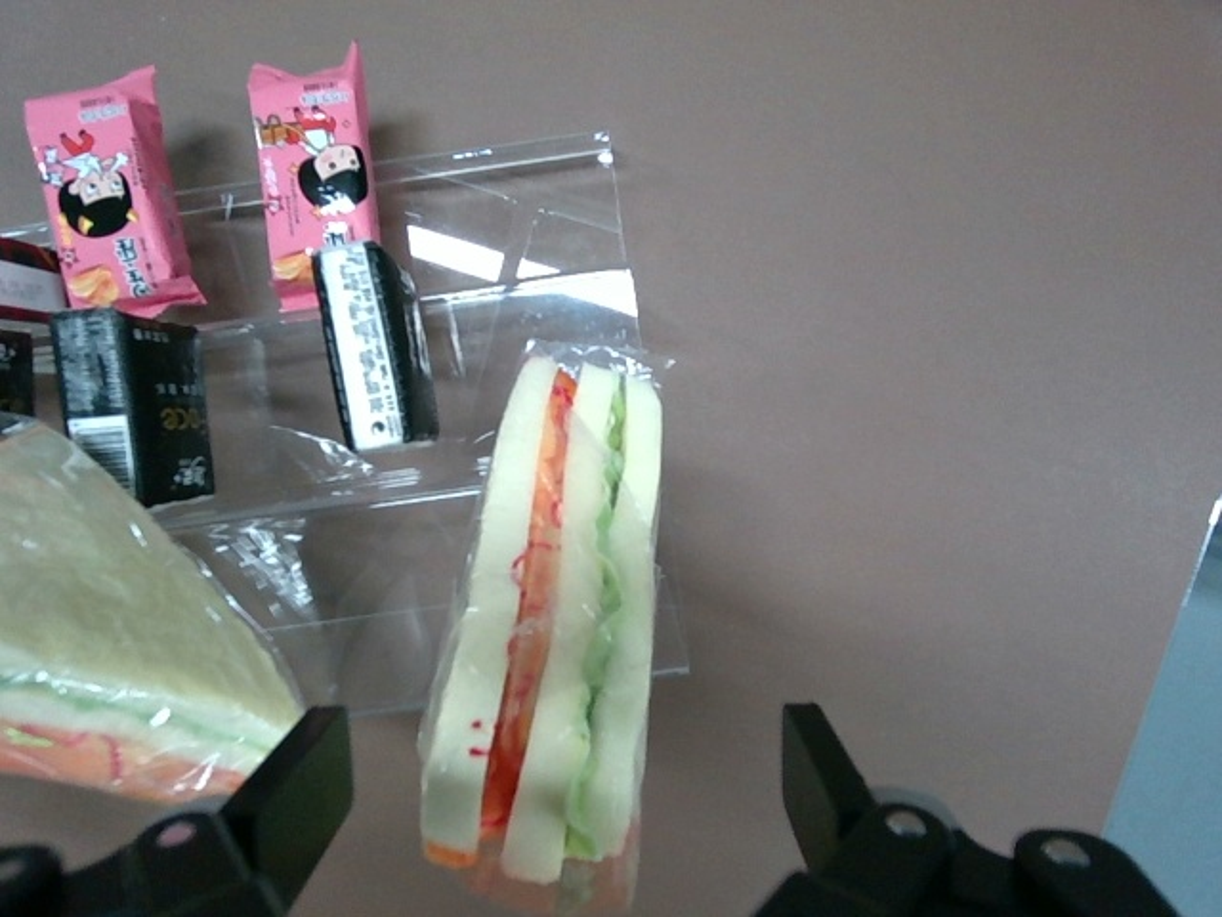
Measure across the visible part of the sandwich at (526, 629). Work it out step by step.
Physical size ~ 5.2 cm
Edge pixels: (452, 624), (654, 640)
Size in pixels = sqrt((654 - 452)**2 + (640 - 624)**2) = 203 px
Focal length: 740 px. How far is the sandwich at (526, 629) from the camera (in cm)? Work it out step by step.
Distance = focal length * physical size / size in pixels = 740 * 5.2 / 203 = 19.0 cm
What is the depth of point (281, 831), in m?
0.11
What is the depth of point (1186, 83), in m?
0.40
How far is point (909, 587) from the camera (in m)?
0.41
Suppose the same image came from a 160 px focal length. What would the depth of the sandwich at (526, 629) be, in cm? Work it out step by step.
Distance = focal length * physical size / size in pixels = 160 * 5.2 / 203 = 4.1 cm
